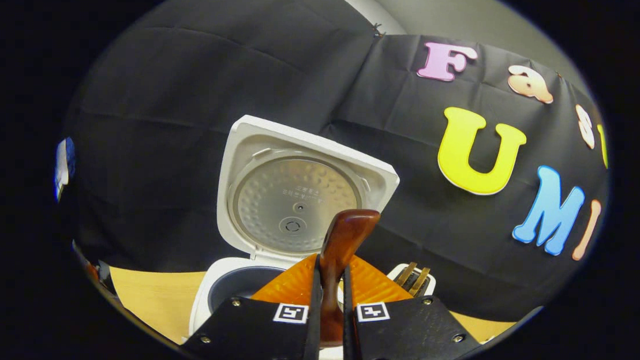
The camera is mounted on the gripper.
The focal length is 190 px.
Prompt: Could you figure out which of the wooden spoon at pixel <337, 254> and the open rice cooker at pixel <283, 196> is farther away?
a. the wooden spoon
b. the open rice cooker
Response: b

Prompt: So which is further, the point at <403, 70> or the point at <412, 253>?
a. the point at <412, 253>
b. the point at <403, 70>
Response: b

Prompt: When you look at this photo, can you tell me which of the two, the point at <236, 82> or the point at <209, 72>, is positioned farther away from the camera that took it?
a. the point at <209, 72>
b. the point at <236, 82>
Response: b

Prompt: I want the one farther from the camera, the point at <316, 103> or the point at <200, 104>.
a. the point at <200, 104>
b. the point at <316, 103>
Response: b

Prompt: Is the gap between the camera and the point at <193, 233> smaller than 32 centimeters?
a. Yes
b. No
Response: b

